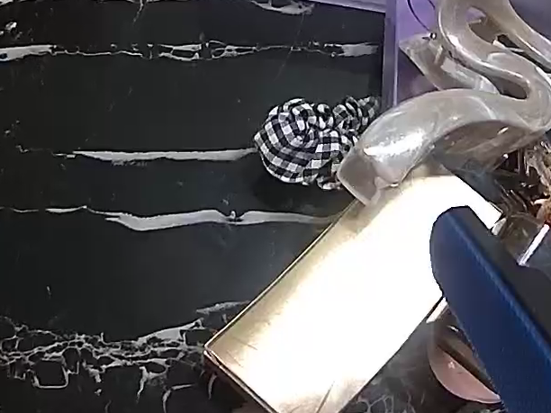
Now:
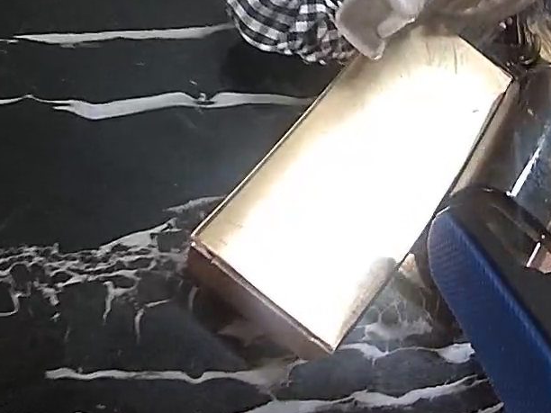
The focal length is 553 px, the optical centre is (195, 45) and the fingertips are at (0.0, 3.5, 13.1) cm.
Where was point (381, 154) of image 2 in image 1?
[370, 286]
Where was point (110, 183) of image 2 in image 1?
[149, 286]
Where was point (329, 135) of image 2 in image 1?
[326, 269]
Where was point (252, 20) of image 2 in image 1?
[274, 156]
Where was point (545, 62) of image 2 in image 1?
[538, 194]
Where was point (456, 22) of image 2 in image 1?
[455, 161]
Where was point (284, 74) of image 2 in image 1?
[305, 196]
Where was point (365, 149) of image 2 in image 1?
[356, 282]
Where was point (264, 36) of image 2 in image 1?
[284, 170]
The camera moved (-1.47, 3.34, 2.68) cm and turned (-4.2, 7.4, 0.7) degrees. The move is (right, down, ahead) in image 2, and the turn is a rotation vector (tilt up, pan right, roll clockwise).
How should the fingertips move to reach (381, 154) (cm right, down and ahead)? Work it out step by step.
In image 1: (370, 286)
Lens distortion: too large to triangulate
Estimated depth ≈ 13.7 cm
Right of the camera ≈ 4.9 cm
Down from the camera ≈ 2.8 cm
From the fingertips = (right, down, depth) - fingertips = (4.9, 2.8, 13.7) - (0.0, 3.5, 13.1) = (4.9, -0.7, 0.6) cm
Between the fingers? maybe
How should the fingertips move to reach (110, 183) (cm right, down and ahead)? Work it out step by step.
In image 1: (149, 286)
Lens distortion: too large to triangulate
Estimated depth ≈ 17.1 cm
Right of the camera ≈ -2.7 cm
Down from the camera ≈ 4.4 cm
From the fingertips = (right, down, depth) - fingertips = (-2.7, 4.4, 17.1) - (0.0, 3.5, 13.1) = (-2.7, 0.9, 4.0) cm
Between the fingers? no
